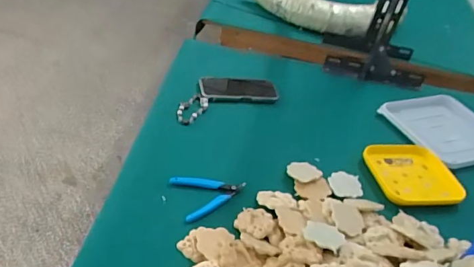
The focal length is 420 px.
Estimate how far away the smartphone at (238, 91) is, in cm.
93.8
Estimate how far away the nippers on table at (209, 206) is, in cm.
69.4
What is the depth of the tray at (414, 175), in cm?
77.9
